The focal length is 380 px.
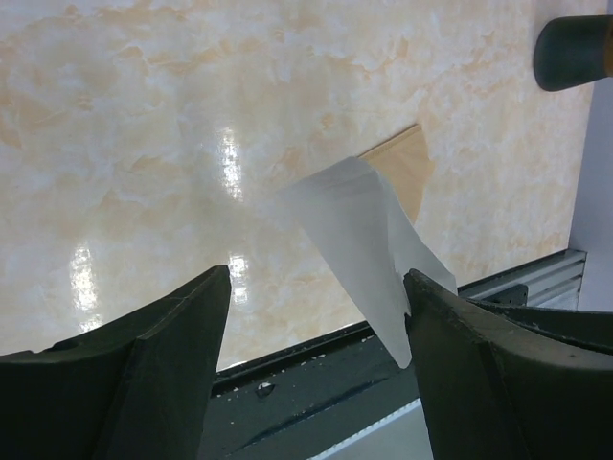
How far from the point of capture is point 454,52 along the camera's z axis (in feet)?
1.306

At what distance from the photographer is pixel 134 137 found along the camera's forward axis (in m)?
0.249

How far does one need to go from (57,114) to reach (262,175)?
0.142 metres

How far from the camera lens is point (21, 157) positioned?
21.8cm

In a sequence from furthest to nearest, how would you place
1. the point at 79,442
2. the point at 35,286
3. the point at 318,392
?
the point at 318,392 > the point at 35,286 > the point at 79,442

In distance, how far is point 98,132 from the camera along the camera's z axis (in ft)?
0.777

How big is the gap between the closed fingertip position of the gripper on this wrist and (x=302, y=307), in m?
0.213

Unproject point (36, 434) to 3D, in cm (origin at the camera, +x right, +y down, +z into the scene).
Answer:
(-4.0, 2.9, 5.4)

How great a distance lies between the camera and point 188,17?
252 mm

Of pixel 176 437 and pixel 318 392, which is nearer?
pixel 176 437

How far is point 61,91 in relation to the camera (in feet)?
0.729

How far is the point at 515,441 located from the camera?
67 millimetres

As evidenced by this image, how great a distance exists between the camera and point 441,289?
0.381 feet

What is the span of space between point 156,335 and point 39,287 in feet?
0.678

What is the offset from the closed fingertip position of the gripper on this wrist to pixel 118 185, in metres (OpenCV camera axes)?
(-0.130, -0.049, 0.100)

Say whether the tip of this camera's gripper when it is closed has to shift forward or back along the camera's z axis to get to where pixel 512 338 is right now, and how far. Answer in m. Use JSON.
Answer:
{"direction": "back", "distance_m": 0.070}

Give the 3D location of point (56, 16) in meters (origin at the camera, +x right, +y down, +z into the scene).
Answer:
(-0.147, -0.124, 0.214)

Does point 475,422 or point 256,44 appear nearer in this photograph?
point 475,422

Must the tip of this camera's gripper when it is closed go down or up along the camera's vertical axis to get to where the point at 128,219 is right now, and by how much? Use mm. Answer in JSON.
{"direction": "up", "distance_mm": 27}

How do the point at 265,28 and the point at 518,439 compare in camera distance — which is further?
the point at 265,28

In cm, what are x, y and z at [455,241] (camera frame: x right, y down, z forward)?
(18.0, 1.4, 46.7)

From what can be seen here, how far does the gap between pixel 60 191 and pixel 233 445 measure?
10.21 inches

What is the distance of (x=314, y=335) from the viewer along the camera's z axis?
371 millimetres

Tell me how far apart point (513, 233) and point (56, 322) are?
0.553 meters

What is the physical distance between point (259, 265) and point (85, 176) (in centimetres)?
14.5

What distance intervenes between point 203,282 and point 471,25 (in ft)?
1.398

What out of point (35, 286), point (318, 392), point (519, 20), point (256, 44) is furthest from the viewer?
point (519, 20)
